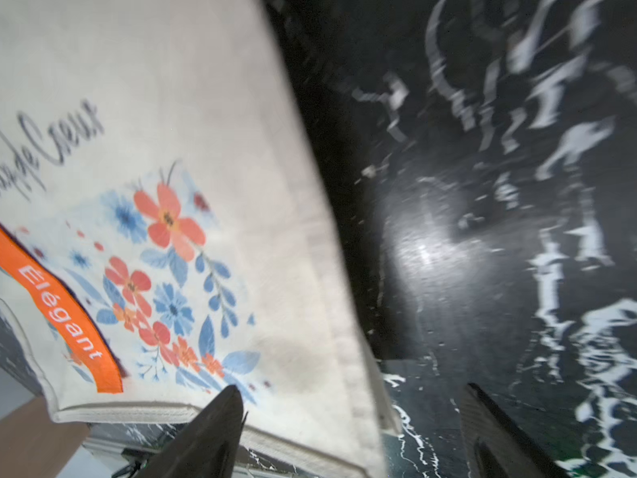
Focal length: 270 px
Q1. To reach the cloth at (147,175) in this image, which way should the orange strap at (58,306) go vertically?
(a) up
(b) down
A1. a

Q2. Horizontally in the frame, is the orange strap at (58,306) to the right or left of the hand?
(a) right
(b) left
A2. b

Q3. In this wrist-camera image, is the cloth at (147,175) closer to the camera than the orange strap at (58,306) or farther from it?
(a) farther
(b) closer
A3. b

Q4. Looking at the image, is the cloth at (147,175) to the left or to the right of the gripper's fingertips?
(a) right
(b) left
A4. b

